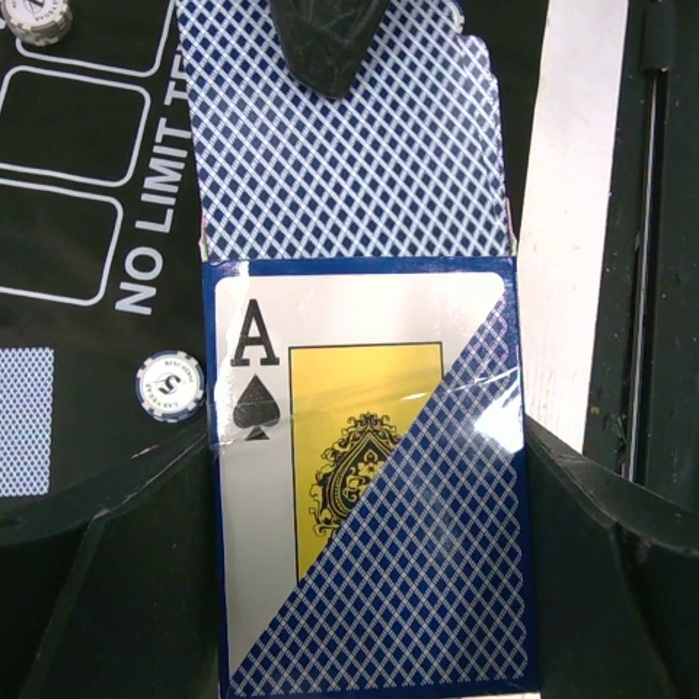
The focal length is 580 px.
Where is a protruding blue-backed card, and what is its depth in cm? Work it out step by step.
Position in the image: (389, 171)
Opposite edges: (194, 130), (500, 125)
Apparent span = sqrt((500 - 194)^2 + (130 - 125)^2) = 306 px
Physical span: about 6.6 cm
Distance from the camera = focal length * physical span / apparent span = 580 * 6.6 / 306 = 12.5 cm
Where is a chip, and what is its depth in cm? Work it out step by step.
Position in the image: (169, 379)
Opposite edges: (170, 351), (170, 423)
Apparent span = 423 - 351 = 72 px
Physical span: about 4.2 cm
Distance from the camera = focal length * physical span / apparent span = 580 * 4.2 / 72 = 33.8 cm
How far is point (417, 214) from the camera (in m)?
0.12
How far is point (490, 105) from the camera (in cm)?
12.8
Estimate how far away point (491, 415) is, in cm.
11.9
